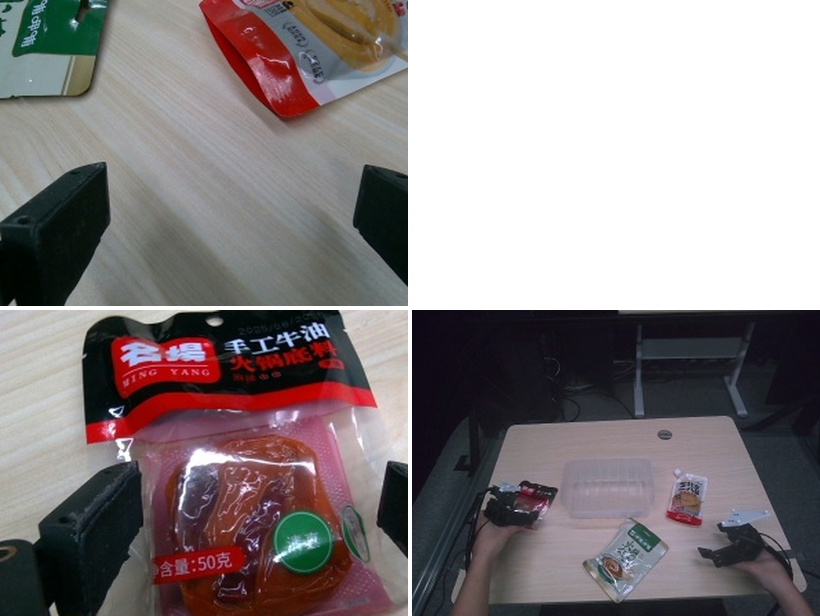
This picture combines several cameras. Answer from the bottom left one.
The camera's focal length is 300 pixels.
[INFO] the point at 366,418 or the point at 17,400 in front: the point at 366,418
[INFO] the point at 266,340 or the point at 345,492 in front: the point at 345,492
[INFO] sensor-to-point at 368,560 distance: 0.09 m
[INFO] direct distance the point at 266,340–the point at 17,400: 0.12 m
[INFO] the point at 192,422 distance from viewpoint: 0.10 m
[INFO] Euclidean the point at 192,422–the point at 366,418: 0.07 m
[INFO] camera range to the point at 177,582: 0.09 m
